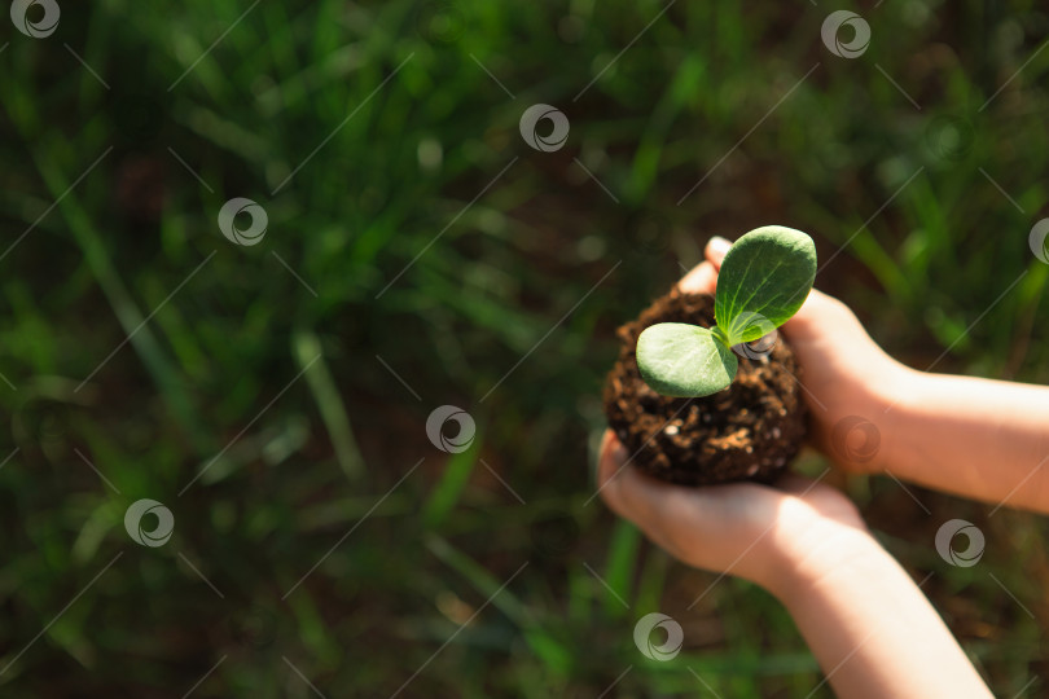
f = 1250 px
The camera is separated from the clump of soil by 51.2 cm.
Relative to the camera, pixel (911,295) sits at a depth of 64.6 cm.
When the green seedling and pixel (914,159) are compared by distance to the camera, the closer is the green seedling.
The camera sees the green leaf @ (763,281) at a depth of 44.9 cm.
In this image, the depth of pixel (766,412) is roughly 50.7 cm.
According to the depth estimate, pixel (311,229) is 64.5 cm from the camera.
